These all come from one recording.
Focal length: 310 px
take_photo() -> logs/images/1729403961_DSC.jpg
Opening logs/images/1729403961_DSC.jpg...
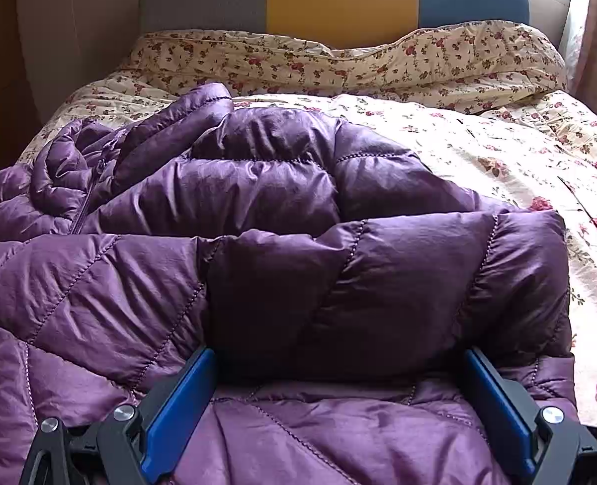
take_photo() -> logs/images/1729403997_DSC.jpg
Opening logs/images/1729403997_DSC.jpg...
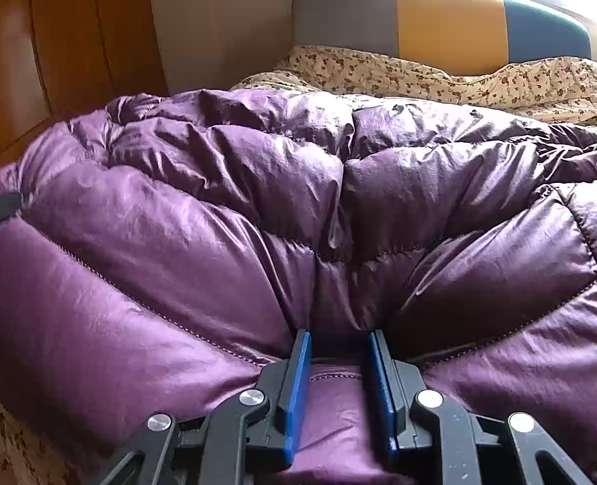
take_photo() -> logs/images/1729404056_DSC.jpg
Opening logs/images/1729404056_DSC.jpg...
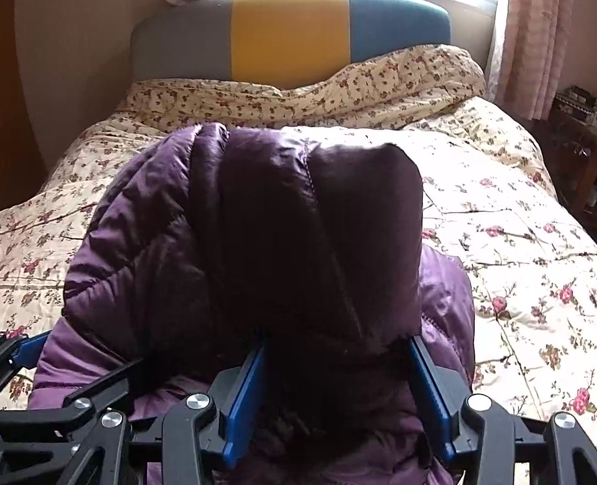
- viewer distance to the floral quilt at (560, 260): 26.8 cm
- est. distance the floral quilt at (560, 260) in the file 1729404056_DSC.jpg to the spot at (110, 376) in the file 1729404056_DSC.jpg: 42.6 cm
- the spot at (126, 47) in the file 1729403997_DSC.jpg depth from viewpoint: 117.9 cm
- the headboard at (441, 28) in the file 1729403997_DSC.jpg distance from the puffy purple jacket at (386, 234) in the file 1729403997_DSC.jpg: 99.7 cm
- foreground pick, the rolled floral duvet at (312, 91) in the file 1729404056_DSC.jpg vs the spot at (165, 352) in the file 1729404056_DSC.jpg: the spot at (165, 352) in the file 1729404056_DSC.jpg
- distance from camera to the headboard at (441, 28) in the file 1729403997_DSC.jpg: 72.8 cm
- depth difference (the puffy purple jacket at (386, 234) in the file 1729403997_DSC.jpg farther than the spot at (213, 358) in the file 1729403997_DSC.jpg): 2.7 cm
